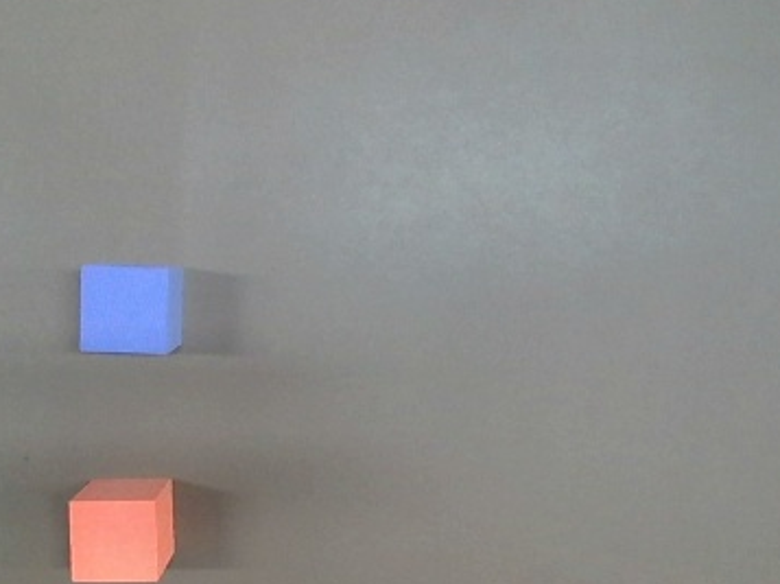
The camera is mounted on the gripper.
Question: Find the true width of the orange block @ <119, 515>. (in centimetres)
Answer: About 7.3 cm.

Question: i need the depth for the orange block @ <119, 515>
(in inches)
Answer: 23.6 in from the camera.

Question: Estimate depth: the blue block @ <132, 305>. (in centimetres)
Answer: 58.1 cm.

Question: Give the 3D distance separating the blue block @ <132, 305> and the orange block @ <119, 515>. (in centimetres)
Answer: My estimate is 15.1 cm.

